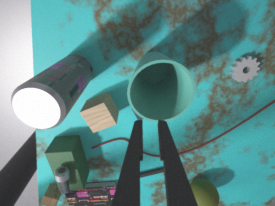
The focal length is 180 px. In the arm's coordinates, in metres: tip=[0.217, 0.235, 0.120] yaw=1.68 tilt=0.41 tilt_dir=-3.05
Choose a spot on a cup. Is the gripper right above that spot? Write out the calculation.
Cup: pixel (160, 88)
Where the gripper would land: (142, 63)
Gap right in the picture ≈ 0.028 m
Gap up in the picture ≈ -0.033 m
Picture right, in the arm's axes = (cos(yaw), sin(yaw)) = (cos(1.68), sin(1.68)) = (-0.109, 0.994)
Picture up, in the arm's axes = (-sin(yaw), cos(yaw)) = (-0.994, -0.109)
Move = gap right × picture right + gap up × picture up = 0.028 × (-0.109, 0.994) + (-0.033) × (-0.994, -0.109) = (0.030, 0.031) m
New position = tip + move = (0.217, 0.235) + (0.030, 0.031) = (0.247, 0.266) m
Length of the move = √(0.030² + 0.031²) = 0.043 m
Lined up (within 0.02 m)? 0.043 ≥ 0.02, so no
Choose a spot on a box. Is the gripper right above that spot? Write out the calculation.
Box: pixel (69, 158)
Where the gripper would land: (142, 63)
Gap right in the picture ≈ -0.128 m
Gap up in the picture ≈ -0.160 m
Picture right, in the arm's axes = (cos(yaw), sin(yaw)) = (cos(1.68), sin(1.68)) = (-0.109, 0.994)
Picture up, in the arm's axes = (-sin(yaw), cos(yaw)) = (-0.994, -0.109)
Move = gap right × picture right + gap up × picture up = -0.128 × (-0.109, 0.994) + (-0.160) × (-0.994, -0.109) = (0.173, -0.110) m
New position = tip + move = (0.217, 0.235) + (0.173, -0.110) = (0.390, 0.125) m
Length of the move = √(0.173² + (-0.110)²) = 0.205 m
Lined up (within 0.02 m)? 0.205 ≥ 0.02, so no
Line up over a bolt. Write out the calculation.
Bolt: pixel (62, 178)
Where the gripper would land: (142, 63)
Gap right in the picture ≈ -0.136 m
Gap up in the picture ≈ -0.184 m
Picture right, in the arm's axes = (cos(yaw), sin(yaw)) = (cos(1.68), sin(1.68)) = (-0.109, 0.994)
Picture up, in the arm's axes = (-sin(yaw), cos(yaw)) = (-0.994, -0.109)
Move = gap right × picture right + gap up × picture up = -0.136 × (-0.109, 0.994) + (-0.184) × (-0.994, -0.109) = (0.198, -0.115) m
New position = tip + move = (0.217, 0.235) + (0.198, -0.115) = (0.415, 0.120) m
Length of the move = √(0.198² + (-0.115)²) = 0.229 m
Lined up to begin with (within 0.02 m)? 0.229 ≥ 0.02, so no
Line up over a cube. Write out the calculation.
Cube: pixel (100, 112)
Where the gripper would land: (142, 63)
Gap right in the picture ≈ -0.067 m
Gap up in the picture ≈ -0.068 m
Picture right, in the arm's axes = (cos(yaw), sin(yaw)) = (cos(1.68), sin(1.68)) = (-0.109, 0.994)
Picture up, in the arm's axes = (-sin(yaw), cos(yaw)) = (-0.994, -0.109)
Move = gap right × picture right + gap up × picture up = -0.067 × (-0.109, 0.994) + (-0.068) × (-0.994, -0.109) = (0.075, -0.059) m
New position = tip + move = (0.217, 0.235) + (0.075, -0.059) = (0.292, 0.176) m
Length of the move = √(0.075² + (-0.059)²) = 0.095 m
Lined up to begin with (within 0.02 m)? 0.095 ≥ 0.02, so no
